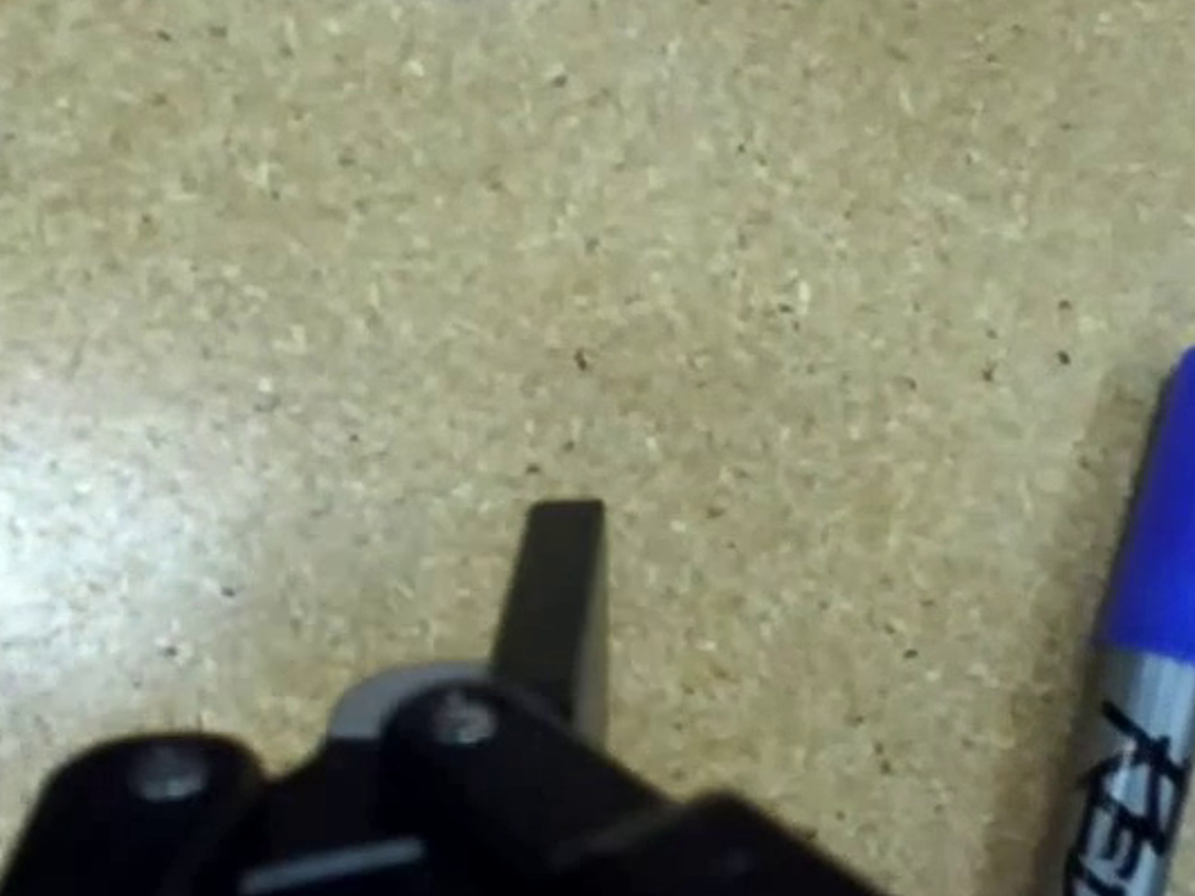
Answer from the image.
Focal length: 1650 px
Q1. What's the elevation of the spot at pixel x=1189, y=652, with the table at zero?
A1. roughly 1.8 cm

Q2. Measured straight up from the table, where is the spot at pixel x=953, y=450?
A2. roughly 0.0 cm

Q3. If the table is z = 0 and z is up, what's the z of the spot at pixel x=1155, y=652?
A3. roughly 1.5 cm

